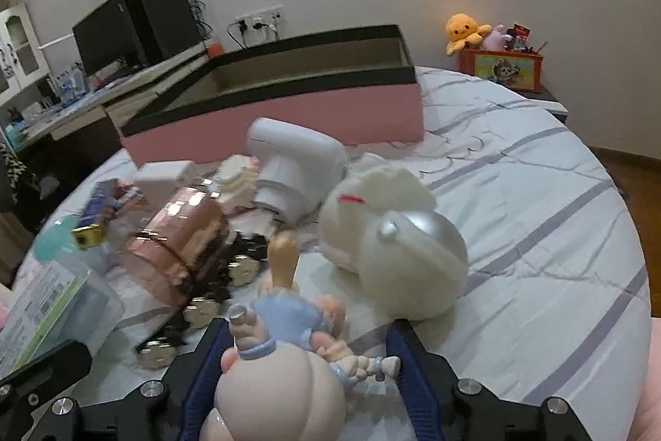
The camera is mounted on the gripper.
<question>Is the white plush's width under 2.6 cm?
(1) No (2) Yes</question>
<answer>1</answer>
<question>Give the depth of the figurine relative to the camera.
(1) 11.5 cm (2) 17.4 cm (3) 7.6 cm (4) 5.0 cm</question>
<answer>3</answer>
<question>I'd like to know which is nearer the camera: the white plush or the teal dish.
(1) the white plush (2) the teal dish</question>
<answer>1</answer>
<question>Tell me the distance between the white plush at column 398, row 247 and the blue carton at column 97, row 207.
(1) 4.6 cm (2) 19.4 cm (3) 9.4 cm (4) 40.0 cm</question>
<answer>2</answer>
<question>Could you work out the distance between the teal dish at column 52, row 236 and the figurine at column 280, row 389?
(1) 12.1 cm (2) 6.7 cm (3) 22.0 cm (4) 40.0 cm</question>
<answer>3</answer>
